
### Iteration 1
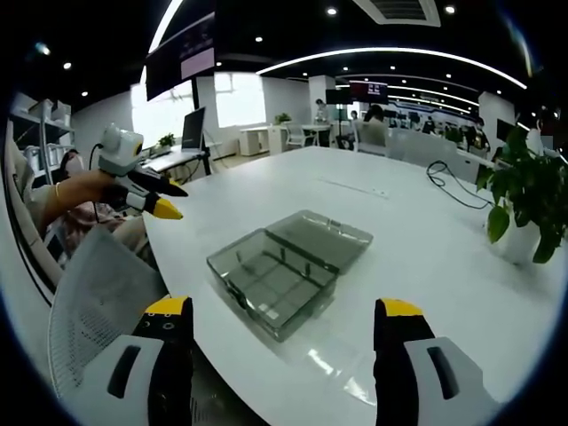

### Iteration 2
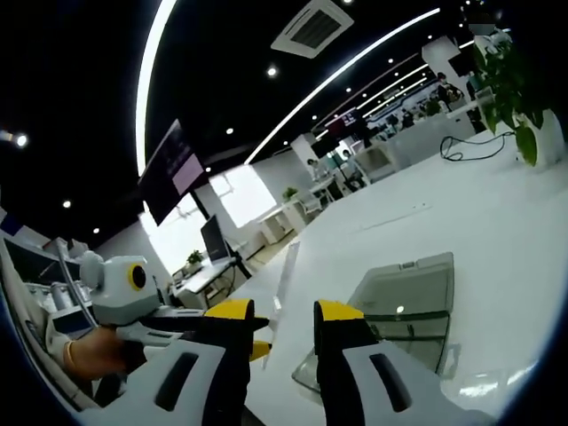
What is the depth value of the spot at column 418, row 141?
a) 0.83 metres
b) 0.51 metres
a
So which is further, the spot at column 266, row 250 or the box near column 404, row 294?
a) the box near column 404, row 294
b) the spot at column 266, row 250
b
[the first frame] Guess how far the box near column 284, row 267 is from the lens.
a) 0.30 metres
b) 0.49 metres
a
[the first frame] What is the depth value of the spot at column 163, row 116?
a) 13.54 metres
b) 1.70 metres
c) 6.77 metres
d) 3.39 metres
d
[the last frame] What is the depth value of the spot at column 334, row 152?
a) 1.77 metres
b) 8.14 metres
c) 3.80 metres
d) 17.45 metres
c
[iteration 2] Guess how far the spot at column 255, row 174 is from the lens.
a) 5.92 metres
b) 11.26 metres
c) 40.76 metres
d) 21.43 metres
a
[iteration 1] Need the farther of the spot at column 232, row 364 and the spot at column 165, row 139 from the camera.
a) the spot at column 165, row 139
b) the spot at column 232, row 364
a
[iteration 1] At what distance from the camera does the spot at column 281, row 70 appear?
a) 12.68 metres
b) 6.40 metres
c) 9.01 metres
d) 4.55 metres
d
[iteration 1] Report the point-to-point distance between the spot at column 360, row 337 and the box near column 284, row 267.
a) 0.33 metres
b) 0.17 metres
b
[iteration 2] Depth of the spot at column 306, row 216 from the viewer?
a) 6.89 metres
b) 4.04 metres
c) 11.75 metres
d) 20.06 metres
b
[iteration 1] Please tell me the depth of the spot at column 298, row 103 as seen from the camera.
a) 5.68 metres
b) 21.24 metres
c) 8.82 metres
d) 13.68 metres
a
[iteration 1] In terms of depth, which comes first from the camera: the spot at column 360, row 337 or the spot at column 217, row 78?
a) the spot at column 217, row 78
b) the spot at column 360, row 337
b
